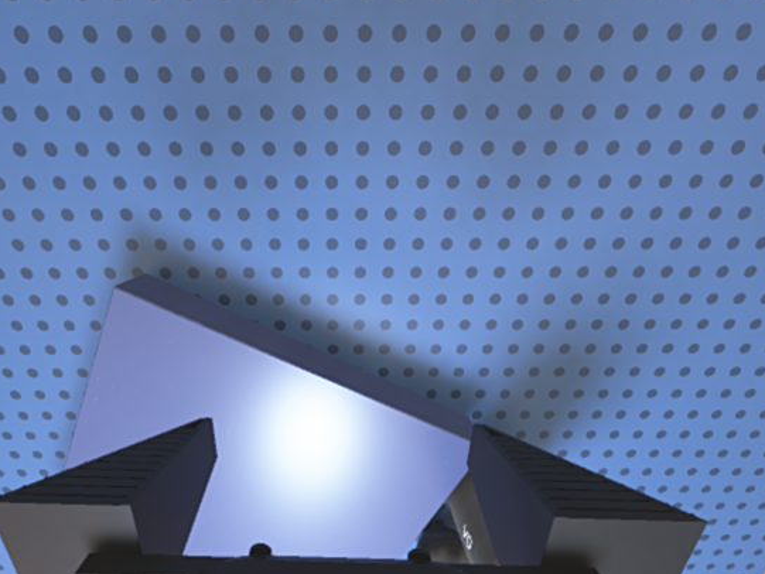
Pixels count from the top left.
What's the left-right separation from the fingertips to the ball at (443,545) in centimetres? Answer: 7.2 cm to the right.
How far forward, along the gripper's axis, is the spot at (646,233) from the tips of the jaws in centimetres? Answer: 10.8 cm.
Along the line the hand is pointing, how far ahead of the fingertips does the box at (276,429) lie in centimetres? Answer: 6.8 cm.
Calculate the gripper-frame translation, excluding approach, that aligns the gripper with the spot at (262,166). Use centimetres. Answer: 4.5 cm to the left, then 9.9 cm up.
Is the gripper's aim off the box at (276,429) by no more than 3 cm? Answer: No.
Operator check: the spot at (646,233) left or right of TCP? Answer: Right.
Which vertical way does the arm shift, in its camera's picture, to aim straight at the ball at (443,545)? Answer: Down.
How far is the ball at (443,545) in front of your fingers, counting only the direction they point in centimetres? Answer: 7.7 cm.
